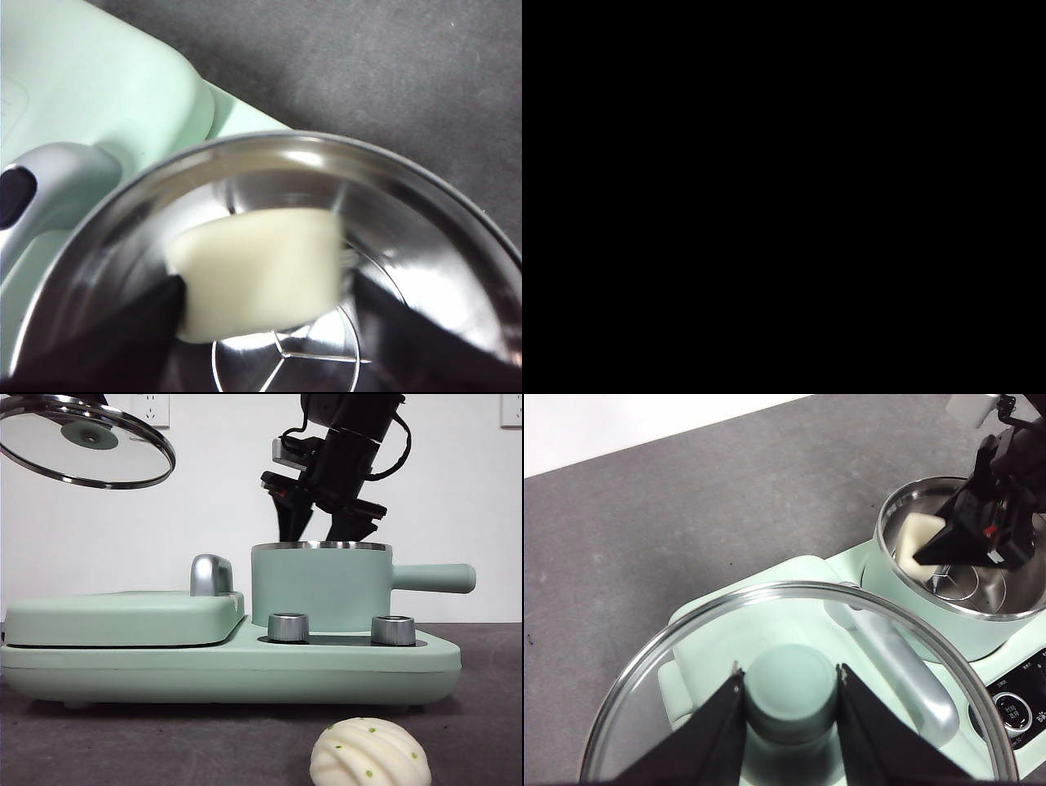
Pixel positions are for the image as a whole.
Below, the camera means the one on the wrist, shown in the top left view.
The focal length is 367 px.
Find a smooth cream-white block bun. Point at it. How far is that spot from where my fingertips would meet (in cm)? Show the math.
Where the fingertips would meet: pixel (270, 283), depth ≈ 12.3 cm
Smooth cream-white block bun: pixel (257, 270), depth ≈ 12.2 cm
Ahead = object depth − fingertip depth = 12.2 − 12.3 = -0.1 cm
Right of the fingertips ≈ -0.4 cm
Down from the fingertips ≈ -0.4 cm
Straight-line distance = √(ahead² + right² + down²) = √((-0.1)² + (-0.4)² + (-0.4)²) = 0.6 cm
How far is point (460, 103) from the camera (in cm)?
24.2
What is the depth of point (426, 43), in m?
0.25
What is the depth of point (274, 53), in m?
0.26
